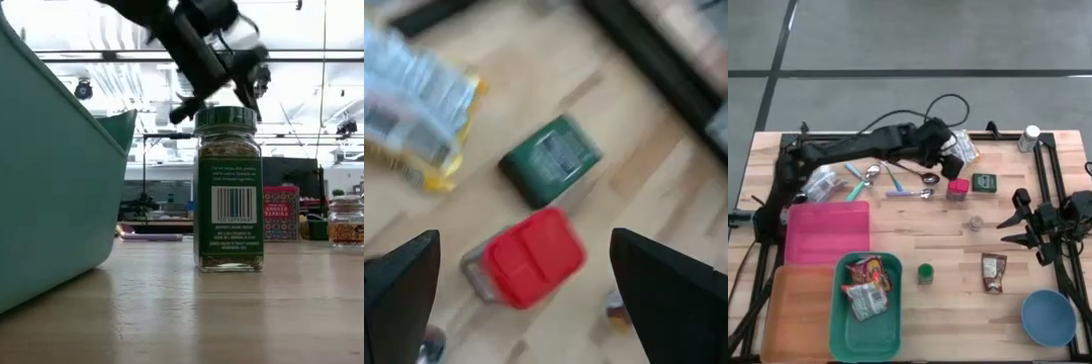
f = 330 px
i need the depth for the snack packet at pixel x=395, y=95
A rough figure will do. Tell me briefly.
Roughly 24 centimeters.
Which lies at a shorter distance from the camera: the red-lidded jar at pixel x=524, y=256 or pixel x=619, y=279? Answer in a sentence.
Pixel x=619, y=279 is closer to the camera.
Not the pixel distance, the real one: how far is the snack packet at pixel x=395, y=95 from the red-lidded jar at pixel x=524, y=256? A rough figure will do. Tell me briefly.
16 centimeters or so.
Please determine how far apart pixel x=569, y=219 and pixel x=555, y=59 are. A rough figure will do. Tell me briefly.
About 19 centimeters apart.
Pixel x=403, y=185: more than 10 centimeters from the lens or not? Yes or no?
yes
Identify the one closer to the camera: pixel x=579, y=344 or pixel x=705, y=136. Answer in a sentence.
Pixel x=579, y=344 is nearer.
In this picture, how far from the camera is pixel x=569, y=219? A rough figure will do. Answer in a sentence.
Its depth is about 33 centimeters.
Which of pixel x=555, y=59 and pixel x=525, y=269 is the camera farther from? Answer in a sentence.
The farther one is pixel x=555, y=59.
